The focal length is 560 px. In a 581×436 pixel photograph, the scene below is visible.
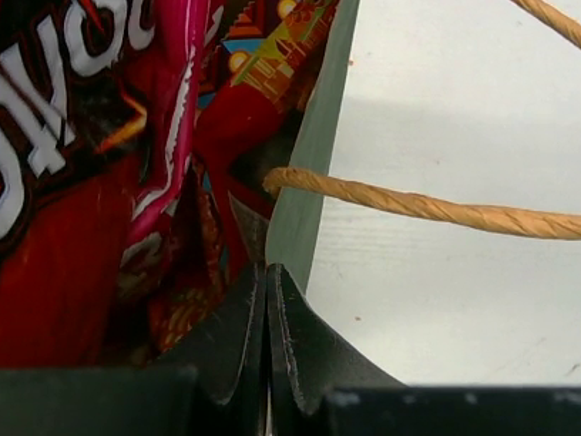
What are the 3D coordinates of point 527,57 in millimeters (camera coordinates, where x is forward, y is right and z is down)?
(436, 184, -124)

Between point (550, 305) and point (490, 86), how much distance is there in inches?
6.64

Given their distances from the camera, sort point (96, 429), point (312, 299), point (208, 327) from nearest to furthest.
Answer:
point (96, 429), point (208, 327), point (312, 299)

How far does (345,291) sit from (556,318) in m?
0.152

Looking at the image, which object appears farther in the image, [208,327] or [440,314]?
[440,314]

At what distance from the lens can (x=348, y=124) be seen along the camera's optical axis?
419 mm

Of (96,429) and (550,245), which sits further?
(550,245)

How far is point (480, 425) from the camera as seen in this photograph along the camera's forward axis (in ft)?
0.110

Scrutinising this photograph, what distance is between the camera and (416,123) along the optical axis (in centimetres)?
42.2

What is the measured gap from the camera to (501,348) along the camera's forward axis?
0.400 metres

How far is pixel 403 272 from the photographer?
15.92 inches

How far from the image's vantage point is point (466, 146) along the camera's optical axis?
1.383 feet

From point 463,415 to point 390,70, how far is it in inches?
16.46

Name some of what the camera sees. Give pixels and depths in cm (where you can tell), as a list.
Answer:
- pink packet [182,57]
- brown rope handle [503,221]
- white table [474,114]: 42.6 cm
- patterned red packet [282,34]

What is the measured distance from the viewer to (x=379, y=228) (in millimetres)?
409

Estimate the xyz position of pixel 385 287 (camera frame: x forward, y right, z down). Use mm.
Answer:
(402, 67, 49)

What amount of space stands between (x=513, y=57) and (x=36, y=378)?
0.462 m

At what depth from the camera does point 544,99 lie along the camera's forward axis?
0.431 metres
